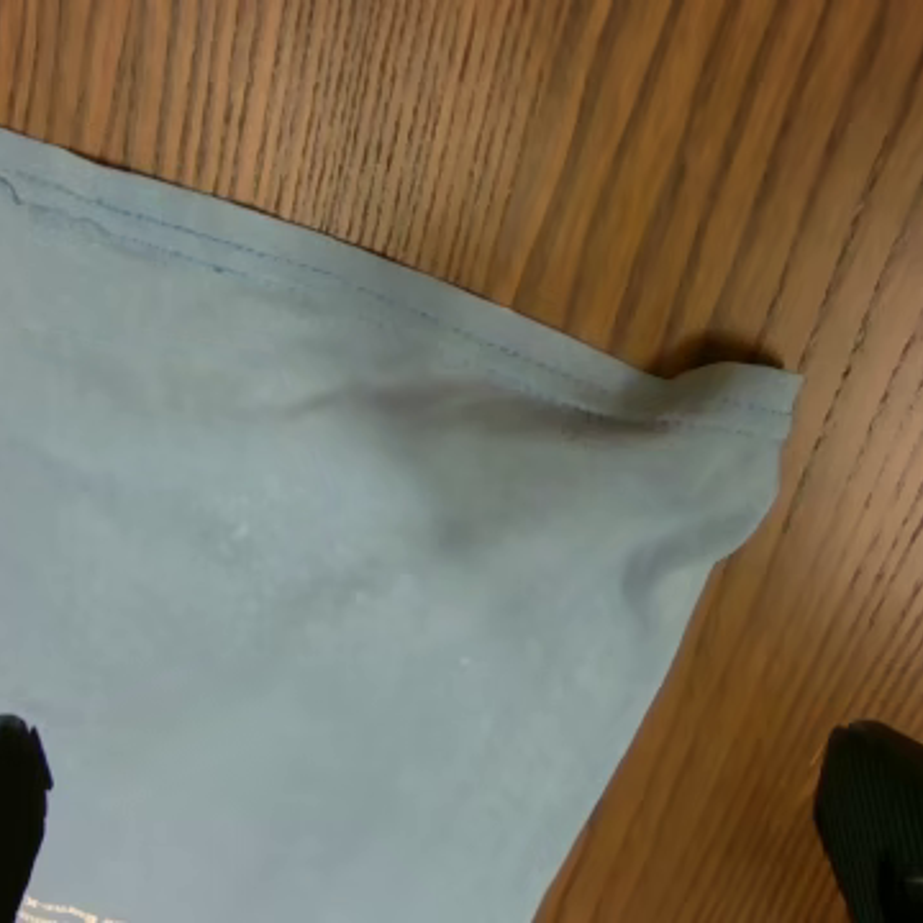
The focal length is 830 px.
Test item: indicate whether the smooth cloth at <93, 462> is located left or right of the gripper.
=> left
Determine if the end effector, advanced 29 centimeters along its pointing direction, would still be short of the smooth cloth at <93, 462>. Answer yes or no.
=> no
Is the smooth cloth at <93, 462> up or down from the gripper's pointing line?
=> down
